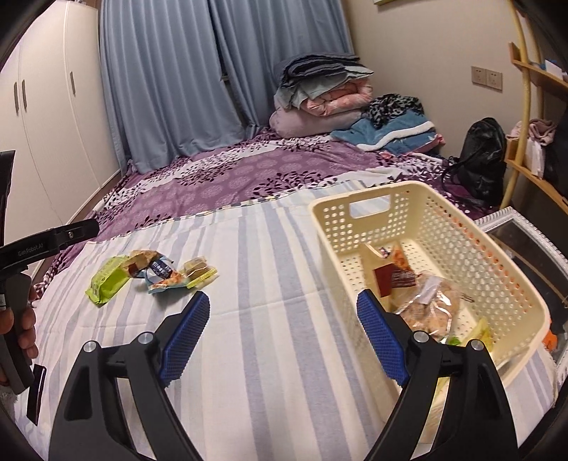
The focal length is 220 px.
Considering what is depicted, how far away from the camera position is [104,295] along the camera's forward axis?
0.327 meters

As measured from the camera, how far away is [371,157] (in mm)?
899

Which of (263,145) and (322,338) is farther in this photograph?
(263,145)

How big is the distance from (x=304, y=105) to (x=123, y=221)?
111.0 centimetres

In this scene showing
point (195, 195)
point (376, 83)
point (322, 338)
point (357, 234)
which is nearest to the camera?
point (322, 338)

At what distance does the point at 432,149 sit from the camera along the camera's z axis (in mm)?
898

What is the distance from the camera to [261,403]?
179 millimetres

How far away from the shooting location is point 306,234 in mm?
406

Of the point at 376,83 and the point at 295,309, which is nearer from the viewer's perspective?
the point at 295,309

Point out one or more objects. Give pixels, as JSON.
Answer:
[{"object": "basket", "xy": [525, 304]}]

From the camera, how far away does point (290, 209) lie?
0.523 metres

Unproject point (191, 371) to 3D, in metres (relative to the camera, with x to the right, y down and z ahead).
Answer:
(-0.115, 0.173, 0.215)

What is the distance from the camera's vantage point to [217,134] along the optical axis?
133.6cm

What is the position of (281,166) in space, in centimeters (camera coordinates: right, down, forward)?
(-0.7, -29.5, 93.2)

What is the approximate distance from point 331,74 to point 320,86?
9.9 cm

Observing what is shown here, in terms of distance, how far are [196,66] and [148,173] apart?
2.626ft

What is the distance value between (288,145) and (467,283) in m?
1.118

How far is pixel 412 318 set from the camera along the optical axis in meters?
0.170
